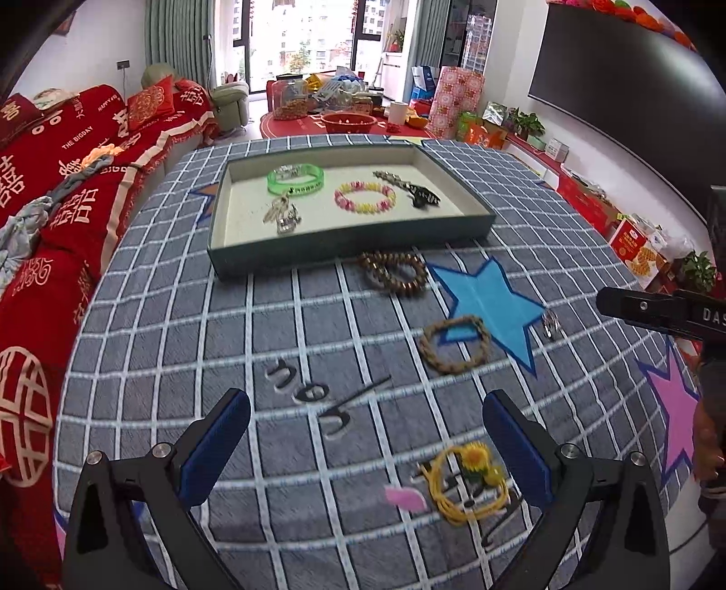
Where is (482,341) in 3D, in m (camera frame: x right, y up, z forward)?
(0.091, -0.024, 0.206)

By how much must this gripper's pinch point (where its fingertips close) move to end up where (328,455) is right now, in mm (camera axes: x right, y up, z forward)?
(-22, -51, 18)

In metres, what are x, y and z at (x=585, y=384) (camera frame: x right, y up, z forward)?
(0.196, -0.066, 0.188)

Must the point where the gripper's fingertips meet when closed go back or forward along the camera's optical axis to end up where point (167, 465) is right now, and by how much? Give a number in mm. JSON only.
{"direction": "back", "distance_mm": 75}

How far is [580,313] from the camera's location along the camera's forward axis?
0.795ft

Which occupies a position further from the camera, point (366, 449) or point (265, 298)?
point (265, 298)

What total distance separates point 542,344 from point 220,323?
0.272 m

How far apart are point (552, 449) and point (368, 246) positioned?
0.221 meters

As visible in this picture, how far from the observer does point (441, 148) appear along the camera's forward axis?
497mm

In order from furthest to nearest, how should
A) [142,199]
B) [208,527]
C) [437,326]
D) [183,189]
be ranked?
[142,199], [183,189], [437,326], [208,527]

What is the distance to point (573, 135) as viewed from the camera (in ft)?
4.578

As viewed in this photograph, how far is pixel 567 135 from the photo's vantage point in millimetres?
1453

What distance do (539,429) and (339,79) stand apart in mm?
1599

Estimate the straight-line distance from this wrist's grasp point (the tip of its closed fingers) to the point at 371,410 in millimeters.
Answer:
49

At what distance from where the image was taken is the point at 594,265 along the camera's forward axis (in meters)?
0.306

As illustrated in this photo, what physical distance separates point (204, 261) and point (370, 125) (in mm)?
732

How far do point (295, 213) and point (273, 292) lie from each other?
4.14 inches

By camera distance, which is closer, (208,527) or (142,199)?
(208,527)

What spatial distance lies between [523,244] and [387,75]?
4453 millimetres

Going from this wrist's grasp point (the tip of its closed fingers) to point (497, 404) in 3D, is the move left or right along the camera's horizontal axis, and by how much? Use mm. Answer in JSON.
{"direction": "right", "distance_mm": 49}

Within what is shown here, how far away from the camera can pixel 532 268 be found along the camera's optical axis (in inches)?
10.85

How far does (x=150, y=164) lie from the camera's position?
2.725 ft

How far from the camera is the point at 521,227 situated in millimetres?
330

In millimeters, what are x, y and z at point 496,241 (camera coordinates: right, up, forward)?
(153, 81, 298)

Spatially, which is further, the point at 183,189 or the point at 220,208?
the point at 183,189

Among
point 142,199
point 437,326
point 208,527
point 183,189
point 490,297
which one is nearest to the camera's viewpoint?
point 208,527

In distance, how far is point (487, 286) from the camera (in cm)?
25.0
